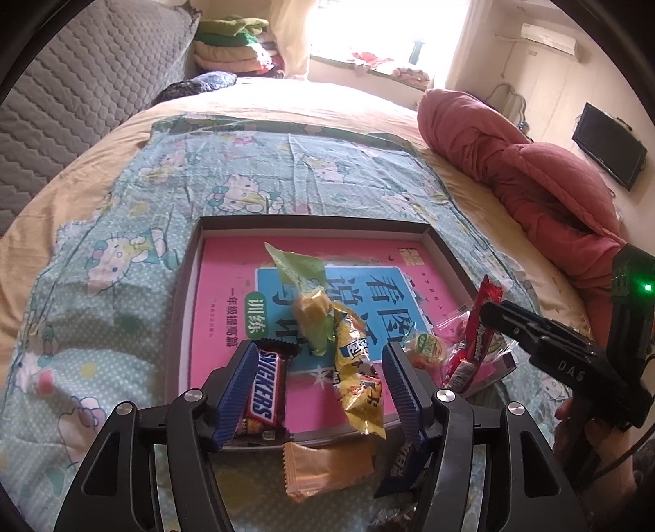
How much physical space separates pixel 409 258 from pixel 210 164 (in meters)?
0.35

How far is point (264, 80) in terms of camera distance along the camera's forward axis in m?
1.10

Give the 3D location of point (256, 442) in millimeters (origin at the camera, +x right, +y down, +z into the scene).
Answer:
(-42, 103, 134)

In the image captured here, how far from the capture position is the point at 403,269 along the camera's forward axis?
29.7 centimetres

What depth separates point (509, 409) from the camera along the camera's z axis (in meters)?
0.06

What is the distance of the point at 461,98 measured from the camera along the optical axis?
1.802ft

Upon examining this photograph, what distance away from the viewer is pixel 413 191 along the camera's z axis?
467mm

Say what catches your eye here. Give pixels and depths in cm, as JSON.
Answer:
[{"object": "chocolate bar", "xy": [264, 389], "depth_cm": 15.7}, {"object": "yellow packet", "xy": [357, 381], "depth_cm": 15.0}, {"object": "tray", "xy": [184, 303], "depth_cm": 19.2}]

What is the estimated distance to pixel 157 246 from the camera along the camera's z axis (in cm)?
24.2

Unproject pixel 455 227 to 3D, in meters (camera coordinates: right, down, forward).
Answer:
(0.246, -0.098, 0.414)

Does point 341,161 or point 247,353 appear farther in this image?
point 341,161

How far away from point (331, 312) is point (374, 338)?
0.05 metres

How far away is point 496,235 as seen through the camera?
44.2cm

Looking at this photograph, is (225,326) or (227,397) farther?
(225,326)

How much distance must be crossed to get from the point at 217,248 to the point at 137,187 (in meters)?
0.21

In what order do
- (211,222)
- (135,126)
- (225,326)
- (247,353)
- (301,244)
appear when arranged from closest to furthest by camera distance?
(247,353)
(225,326)
(211,222)
(301,244)
(135,126)

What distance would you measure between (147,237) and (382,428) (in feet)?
1.00

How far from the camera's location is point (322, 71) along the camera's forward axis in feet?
6.34
